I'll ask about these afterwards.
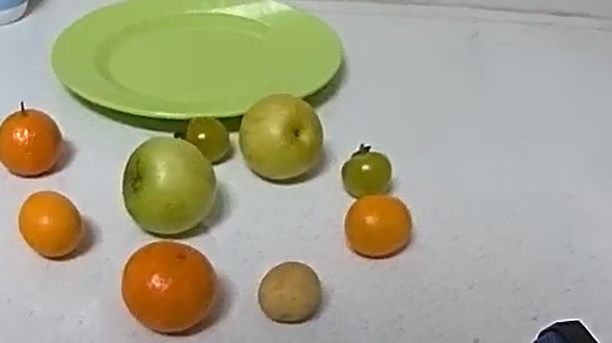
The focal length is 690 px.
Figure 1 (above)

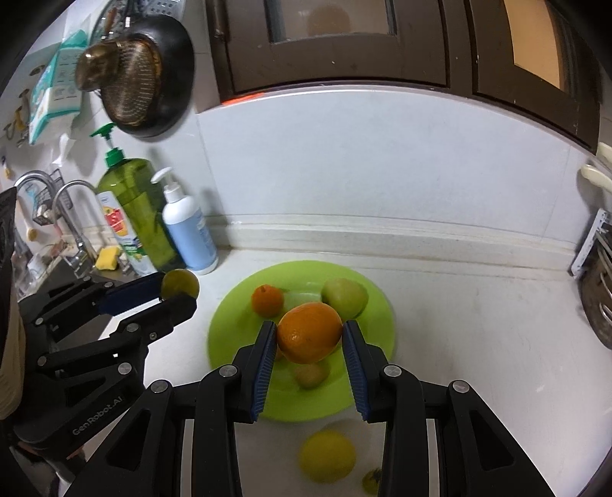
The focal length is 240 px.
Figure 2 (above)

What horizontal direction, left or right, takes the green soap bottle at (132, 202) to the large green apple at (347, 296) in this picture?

right

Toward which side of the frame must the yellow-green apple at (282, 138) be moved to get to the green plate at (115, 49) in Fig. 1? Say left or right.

left

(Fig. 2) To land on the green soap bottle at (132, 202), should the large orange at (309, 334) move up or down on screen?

up

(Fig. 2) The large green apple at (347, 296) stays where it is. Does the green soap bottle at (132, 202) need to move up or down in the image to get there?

down

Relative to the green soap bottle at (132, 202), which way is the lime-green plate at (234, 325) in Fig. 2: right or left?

right

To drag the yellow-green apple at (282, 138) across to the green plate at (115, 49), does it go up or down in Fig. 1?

up

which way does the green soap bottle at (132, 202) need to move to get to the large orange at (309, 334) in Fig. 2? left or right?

right

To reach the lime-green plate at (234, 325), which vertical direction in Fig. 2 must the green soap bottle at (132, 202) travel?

down

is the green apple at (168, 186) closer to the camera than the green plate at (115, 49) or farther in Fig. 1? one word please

closer

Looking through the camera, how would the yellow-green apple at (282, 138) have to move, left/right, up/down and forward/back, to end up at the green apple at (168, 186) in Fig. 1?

left: 0.059m; down: 0.023m; back: 0.044m

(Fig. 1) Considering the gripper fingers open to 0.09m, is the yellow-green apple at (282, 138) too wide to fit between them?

nope

